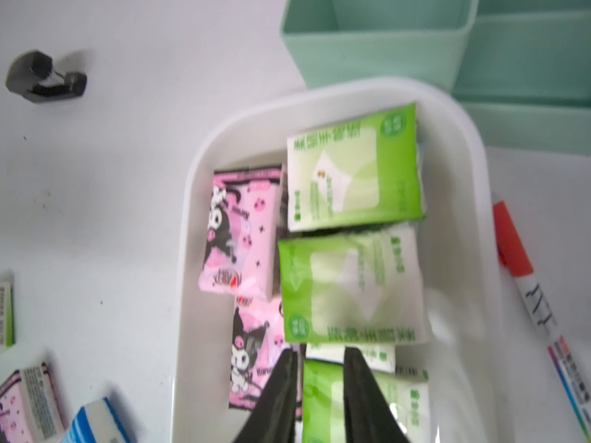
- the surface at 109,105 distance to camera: 306 millimetres
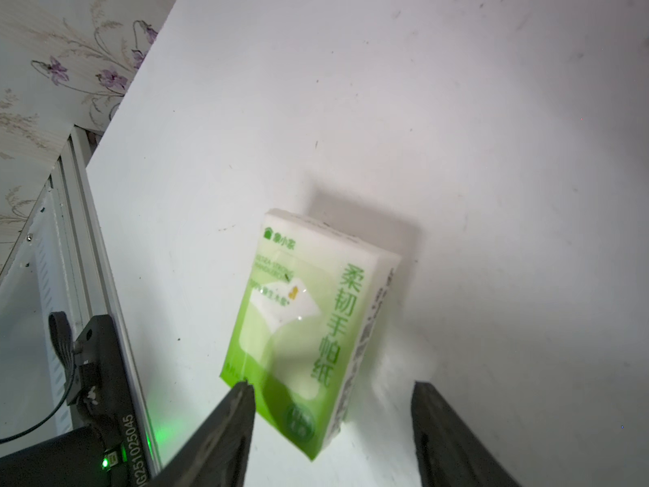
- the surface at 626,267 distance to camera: 76 millimetres
